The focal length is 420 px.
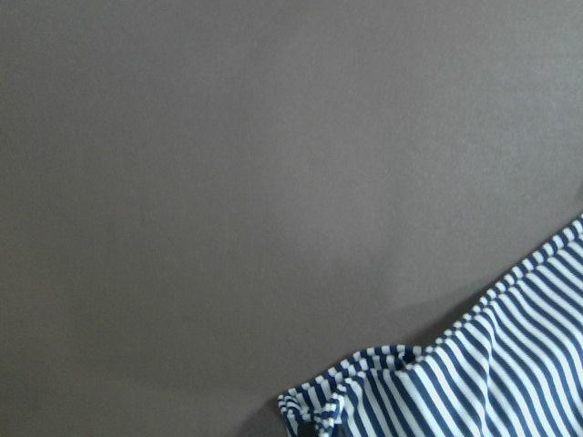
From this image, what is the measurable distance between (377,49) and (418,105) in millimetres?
33

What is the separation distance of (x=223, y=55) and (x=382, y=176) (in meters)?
0.090

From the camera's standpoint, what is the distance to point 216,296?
0.581 ft

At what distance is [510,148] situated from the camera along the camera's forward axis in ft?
0.656

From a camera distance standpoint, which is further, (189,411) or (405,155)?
(405,155)

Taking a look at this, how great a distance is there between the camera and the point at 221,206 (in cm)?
18.2

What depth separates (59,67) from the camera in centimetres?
18.2

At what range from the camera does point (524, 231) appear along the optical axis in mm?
195

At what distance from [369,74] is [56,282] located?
0.163 metres

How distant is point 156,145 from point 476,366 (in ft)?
0.541

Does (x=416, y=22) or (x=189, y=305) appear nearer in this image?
(x=189, y=305)

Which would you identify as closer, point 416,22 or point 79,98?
point 79,98

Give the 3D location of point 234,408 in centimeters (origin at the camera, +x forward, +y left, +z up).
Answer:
(17.2, 2.3, -7.6)

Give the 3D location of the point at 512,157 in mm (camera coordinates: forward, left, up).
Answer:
(200, -104, 30)

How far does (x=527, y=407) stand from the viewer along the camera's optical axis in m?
0.177

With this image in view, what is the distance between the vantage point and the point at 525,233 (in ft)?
0.641

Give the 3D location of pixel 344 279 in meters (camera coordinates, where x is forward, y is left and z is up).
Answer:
(0.184, -0.023, -0.026)

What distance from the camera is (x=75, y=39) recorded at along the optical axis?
0.604 ft

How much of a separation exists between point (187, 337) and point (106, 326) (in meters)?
0.033

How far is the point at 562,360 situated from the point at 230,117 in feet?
0.588

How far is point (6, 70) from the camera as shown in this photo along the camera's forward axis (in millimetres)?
179
